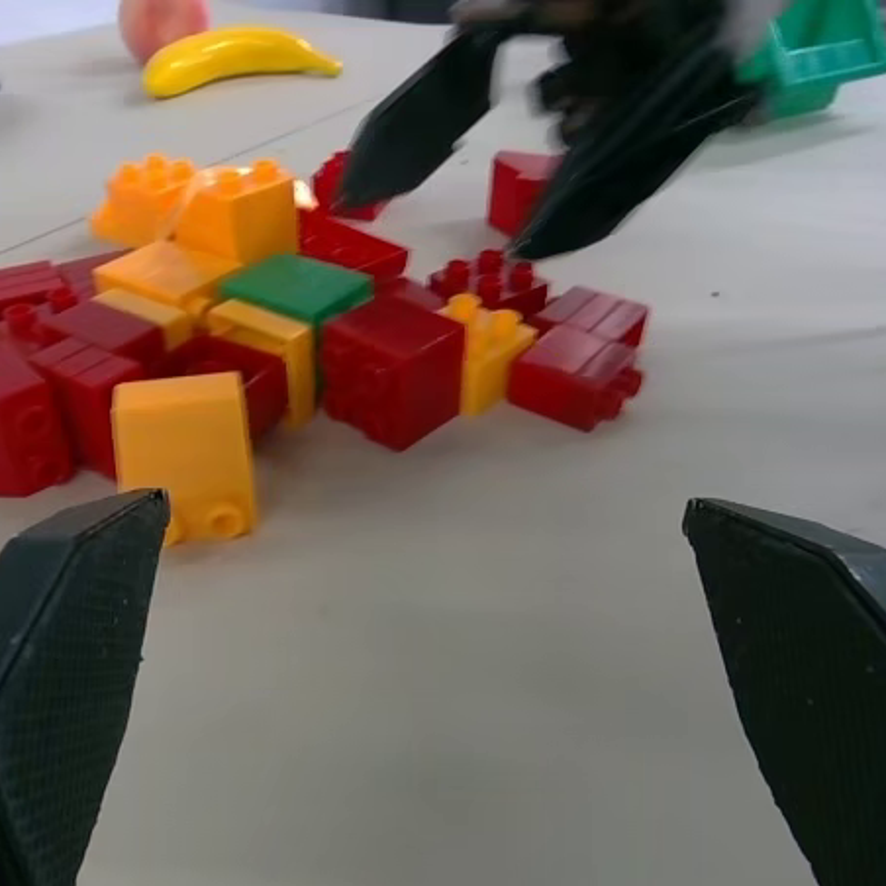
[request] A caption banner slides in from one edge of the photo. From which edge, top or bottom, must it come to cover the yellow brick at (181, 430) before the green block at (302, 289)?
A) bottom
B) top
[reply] A
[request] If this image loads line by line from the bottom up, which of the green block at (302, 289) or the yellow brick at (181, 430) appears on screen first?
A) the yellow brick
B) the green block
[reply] A
